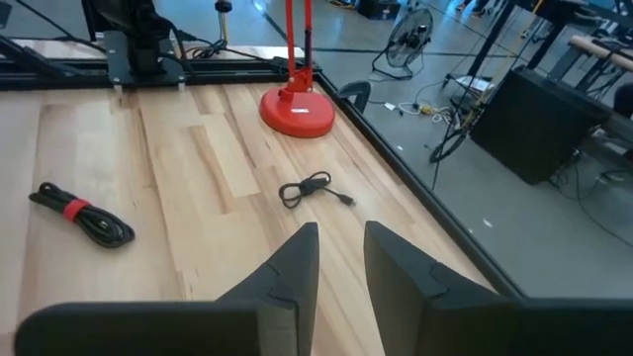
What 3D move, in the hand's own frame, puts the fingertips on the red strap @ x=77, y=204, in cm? left by 27.8, then down by 9.6, then forward by 23.0
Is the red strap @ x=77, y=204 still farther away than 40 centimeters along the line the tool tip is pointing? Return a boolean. false
